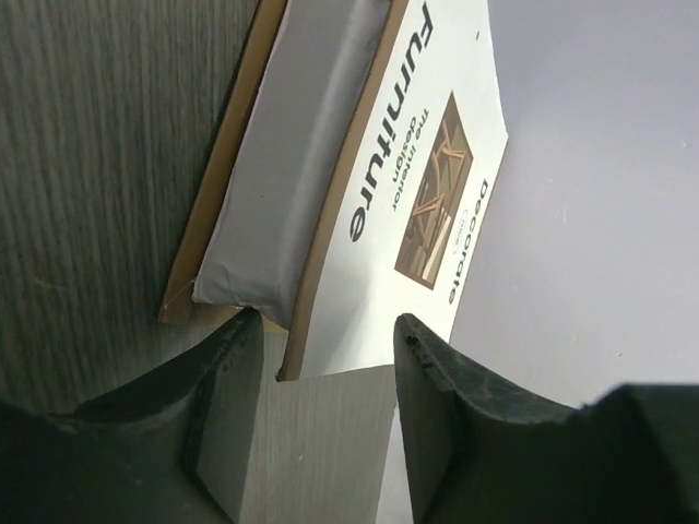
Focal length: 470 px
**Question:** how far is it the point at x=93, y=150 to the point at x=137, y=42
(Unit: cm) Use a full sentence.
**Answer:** The distance from the point at x=93, y=150 to the point at x=137, y=42 is 2.6 cm.

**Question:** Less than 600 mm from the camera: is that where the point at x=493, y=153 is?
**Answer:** Yes.

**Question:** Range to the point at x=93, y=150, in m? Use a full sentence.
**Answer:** The depth of the point at x=93, y=150 is 0.101 m.

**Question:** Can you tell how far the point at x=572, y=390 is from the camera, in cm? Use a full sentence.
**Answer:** Measured from the camera, the point at x=572, y=390 is 36.3 cm away.

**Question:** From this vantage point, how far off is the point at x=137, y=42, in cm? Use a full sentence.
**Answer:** The point at x=137, y=42 is at a depth of 10.4 cm.

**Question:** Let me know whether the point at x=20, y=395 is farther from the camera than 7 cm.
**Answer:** Yes.

